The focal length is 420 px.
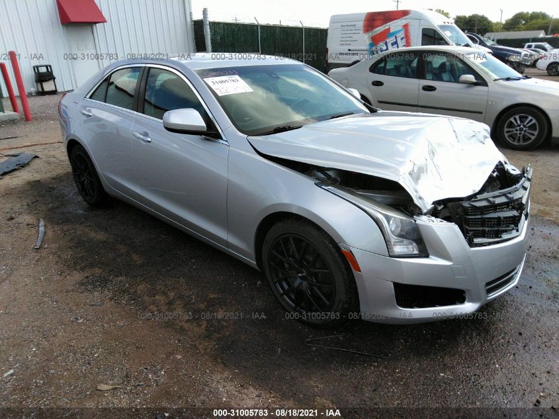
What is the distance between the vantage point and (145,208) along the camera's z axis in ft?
12.3

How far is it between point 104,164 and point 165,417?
8.94 feet

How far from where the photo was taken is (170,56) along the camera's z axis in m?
3.68

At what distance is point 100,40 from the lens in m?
16.0

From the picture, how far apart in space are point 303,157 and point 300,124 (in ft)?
2.22

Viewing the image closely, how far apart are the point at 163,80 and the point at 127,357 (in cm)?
221

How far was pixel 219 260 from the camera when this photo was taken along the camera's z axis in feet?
11.6

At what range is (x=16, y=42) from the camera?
1393 cm

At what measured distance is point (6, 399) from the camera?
7.11ft

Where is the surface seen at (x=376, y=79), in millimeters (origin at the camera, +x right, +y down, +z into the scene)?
(1829, -2455, 7871)

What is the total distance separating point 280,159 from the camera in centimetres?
262

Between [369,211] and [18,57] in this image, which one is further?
[18,57]

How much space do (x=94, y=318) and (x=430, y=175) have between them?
2373 millimetres

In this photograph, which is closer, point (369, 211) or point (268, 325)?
point (369, 211)

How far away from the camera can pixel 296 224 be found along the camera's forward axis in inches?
96.5

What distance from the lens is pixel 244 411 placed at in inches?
82.4

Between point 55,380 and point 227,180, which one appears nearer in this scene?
point 55,380

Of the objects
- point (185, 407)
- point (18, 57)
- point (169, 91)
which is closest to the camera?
point (185, 407)

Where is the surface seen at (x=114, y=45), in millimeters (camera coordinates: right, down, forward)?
(-6495, -6469, 16391)

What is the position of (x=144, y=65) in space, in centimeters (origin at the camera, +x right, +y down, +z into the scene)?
(-121, -128, 371)

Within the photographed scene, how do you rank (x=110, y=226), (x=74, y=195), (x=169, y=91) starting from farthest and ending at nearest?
(x=74, y=195), (x=110, y=226), (x=169, y=91)

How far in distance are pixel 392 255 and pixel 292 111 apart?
1541 mm

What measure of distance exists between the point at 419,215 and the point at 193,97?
6.22 ft
